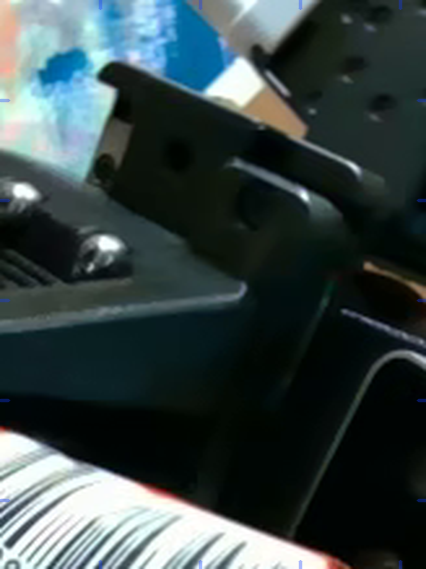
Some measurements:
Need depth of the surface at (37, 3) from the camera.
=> Approx. 106.5 cm
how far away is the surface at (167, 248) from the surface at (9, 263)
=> Approx. 2.5 cm
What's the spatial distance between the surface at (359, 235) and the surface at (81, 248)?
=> Approx. 4.9 cm
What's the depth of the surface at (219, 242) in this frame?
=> Approx. 14.3 cm
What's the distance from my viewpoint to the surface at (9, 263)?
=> Approx. 13.3 cm
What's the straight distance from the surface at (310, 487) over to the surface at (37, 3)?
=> Approx. 101.1 cm
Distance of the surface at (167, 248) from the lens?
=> Approx. 13.9 cm
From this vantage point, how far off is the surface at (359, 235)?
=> Approx. 15.2 cm
